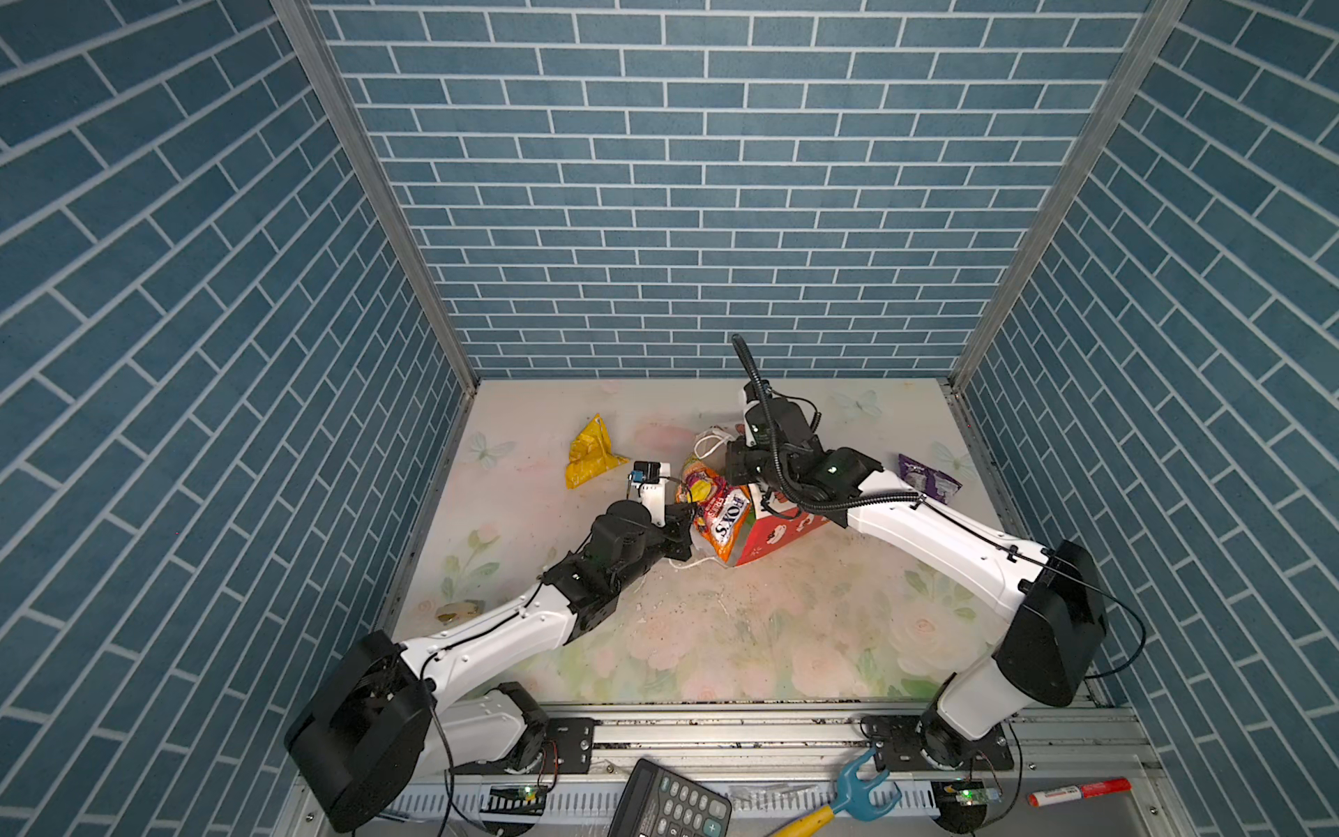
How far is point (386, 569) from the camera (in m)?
0.941
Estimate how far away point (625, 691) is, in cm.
80.6
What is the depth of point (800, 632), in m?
0.864
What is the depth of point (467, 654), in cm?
47.8
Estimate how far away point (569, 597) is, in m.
0.595
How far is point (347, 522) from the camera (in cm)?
83.9
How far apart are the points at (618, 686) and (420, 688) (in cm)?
44.7
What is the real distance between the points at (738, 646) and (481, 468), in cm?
64.0
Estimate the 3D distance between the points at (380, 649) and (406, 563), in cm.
63.7
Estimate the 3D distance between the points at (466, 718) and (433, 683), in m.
0.156
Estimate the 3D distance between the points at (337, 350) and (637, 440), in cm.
56.4
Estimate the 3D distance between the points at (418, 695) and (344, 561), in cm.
53.9
